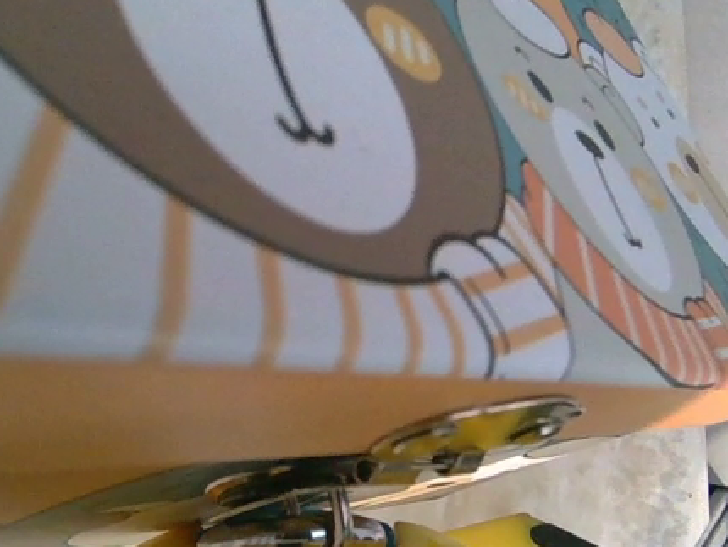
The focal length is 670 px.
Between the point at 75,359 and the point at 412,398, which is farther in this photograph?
the point at 412,398

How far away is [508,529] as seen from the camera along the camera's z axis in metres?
0.128

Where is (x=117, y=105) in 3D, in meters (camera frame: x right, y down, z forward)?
(-0.015, -0.010, 0.039)

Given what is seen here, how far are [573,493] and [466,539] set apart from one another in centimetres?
25.6

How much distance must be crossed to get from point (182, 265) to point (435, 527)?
0.241 meters

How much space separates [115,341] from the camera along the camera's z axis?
32mm

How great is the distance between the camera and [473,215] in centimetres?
6.2

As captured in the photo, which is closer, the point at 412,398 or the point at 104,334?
the point at 104,334

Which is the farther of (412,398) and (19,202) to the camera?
(412,398)

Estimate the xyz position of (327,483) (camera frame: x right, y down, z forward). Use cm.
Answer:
(-0.4, 2.2, 7.0)

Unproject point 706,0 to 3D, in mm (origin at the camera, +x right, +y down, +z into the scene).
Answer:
(272, -217, 581)

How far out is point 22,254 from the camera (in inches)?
1.21

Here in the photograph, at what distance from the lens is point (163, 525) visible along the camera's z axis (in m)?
0.085

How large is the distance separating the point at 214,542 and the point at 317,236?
48 millimetres

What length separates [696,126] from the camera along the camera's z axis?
0.597 metres

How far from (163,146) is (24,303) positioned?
0.014m

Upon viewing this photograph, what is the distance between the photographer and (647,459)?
0.450m

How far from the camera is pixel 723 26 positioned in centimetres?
57.8

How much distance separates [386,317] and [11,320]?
0.025 metres

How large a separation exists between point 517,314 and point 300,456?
0.077 feet

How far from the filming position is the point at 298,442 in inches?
2.23
